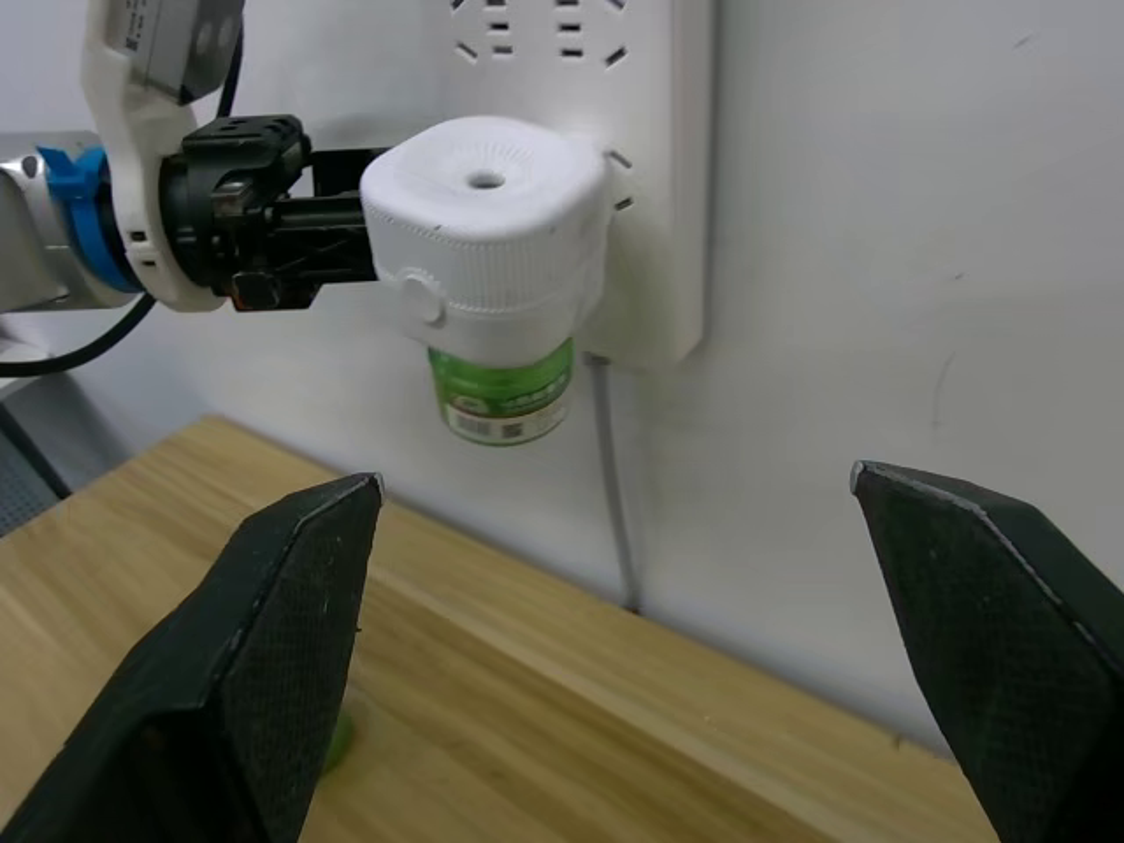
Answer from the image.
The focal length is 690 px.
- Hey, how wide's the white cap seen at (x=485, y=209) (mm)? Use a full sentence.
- For the white cap seen at (x=485, y=209), the width is 62mm.
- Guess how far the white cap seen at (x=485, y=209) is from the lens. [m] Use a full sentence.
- Measured from the camera, the white cap seen at (x=485, y=209) is 0.155m away.
